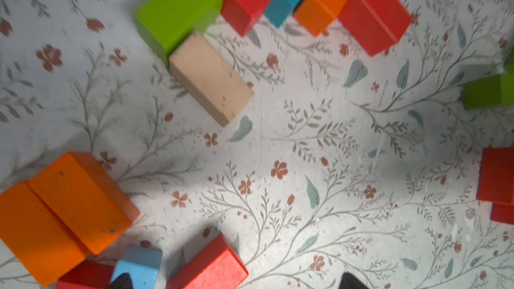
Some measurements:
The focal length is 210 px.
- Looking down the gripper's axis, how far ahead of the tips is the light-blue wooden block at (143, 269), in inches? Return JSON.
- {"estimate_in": 1.4}
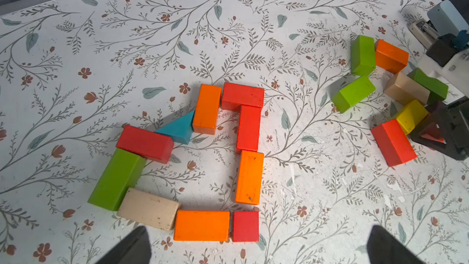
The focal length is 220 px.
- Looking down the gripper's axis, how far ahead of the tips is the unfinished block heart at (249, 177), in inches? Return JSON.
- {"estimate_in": 5.9}
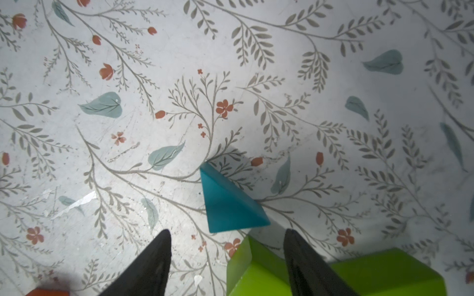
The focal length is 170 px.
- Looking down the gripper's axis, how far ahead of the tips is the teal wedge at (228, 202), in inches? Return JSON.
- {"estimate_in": 0.7}
